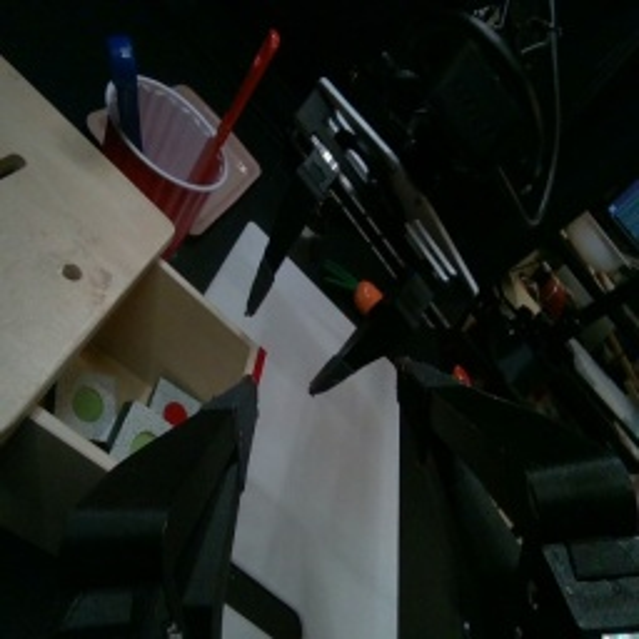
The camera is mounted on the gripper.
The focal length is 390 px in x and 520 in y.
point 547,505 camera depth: 7 cm
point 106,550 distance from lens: 7 cm
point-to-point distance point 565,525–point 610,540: 1 cm
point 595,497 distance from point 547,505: 1 cm
